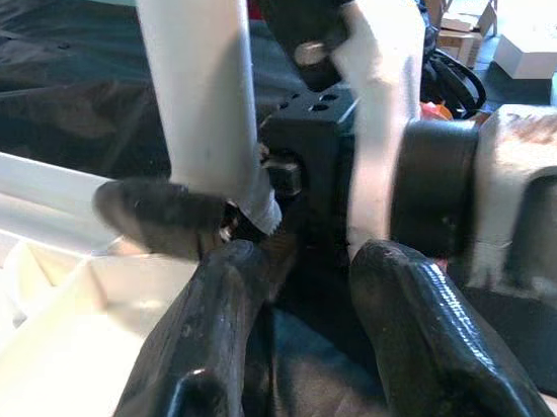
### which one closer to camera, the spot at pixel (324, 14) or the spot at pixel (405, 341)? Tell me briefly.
The spot at pixel (405, 341) is in front.

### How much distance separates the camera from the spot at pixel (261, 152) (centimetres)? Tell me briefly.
Roughly 12.6 cm.

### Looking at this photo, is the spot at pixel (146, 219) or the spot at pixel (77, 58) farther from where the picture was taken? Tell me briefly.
The farther one is the spot at pixel (77, 58).

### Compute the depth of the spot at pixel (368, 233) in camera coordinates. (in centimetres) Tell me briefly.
About 11.1 cm from the camera.

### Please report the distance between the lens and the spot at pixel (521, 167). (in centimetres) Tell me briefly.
I'd estimate 9.3 cm.

